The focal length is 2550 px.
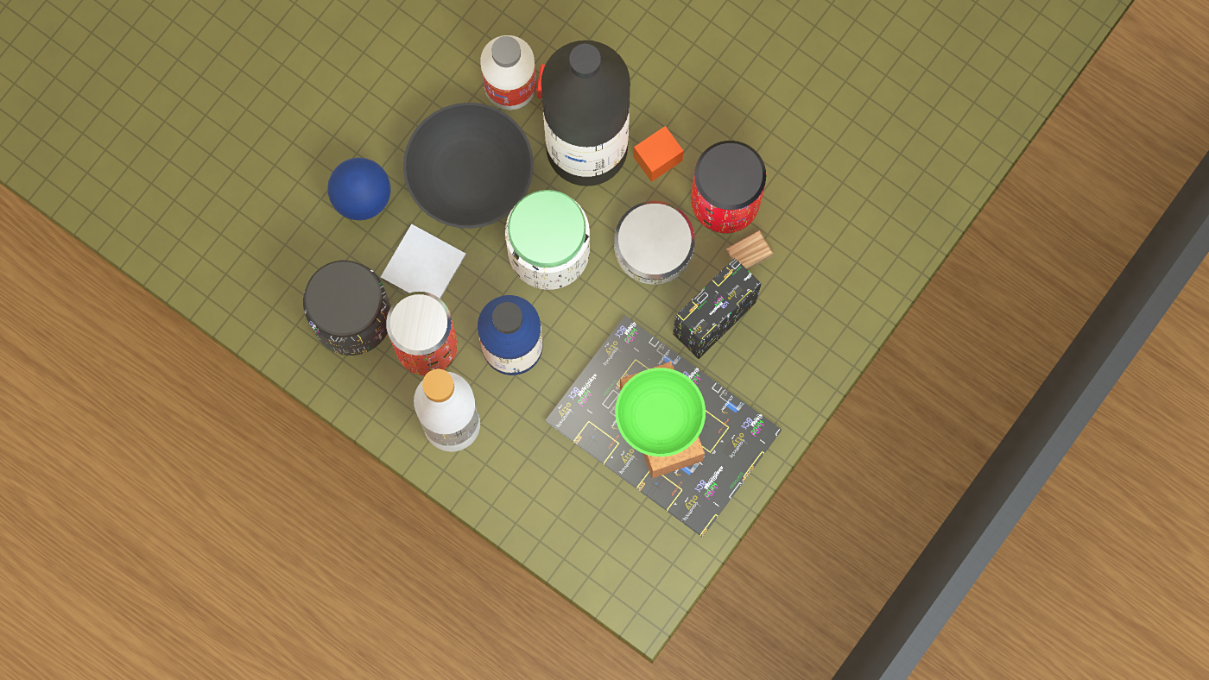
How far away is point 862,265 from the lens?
8.914 feet

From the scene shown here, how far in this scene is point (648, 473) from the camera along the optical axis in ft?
8.73

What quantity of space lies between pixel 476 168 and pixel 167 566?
3.118 ft

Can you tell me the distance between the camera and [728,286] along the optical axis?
261.4 centimetres

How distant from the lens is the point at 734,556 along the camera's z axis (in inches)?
134.61

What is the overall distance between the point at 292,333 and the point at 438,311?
20.3 centimetres

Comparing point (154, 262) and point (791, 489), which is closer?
point (154, 262)

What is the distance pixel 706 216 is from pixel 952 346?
890mm

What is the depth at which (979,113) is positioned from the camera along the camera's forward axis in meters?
2.75

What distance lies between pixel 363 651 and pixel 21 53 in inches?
39.76

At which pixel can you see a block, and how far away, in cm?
(750, 250), 270.2 cm

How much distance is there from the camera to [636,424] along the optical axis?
2610 mm

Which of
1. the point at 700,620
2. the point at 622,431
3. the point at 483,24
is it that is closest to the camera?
the point at 622,431

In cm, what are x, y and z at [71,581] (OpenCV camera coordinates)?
(-71.2, 32.2, 341.2)

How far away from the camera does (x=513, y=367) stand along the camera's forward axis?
2.65 meters

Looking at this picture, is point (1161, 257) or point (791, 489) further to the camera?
point (791, 489)

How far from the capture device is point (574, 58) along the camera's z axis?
2.44m

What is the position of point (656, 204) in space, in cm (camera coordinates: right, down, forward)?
(5.5, -14.3, 269.3)
